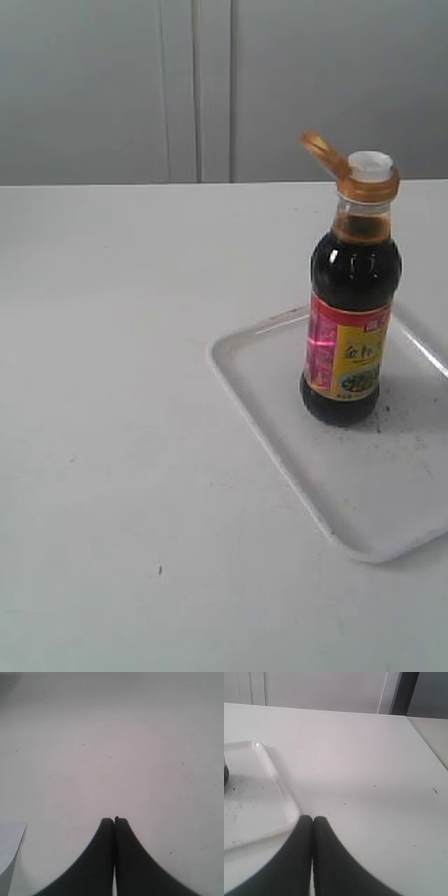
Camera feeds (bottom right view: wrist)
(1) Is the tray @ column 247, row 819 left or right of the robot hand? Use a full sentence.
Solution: The side of the gripper that the tray @ column 247, row 819 is on is the left.
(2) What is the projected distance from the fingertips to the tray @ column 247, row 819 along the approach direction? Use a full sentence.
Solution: Along the gripper's pointing direction, the tray @ column 247, row 819 lies ahead of the fingertips by 0.193 m.
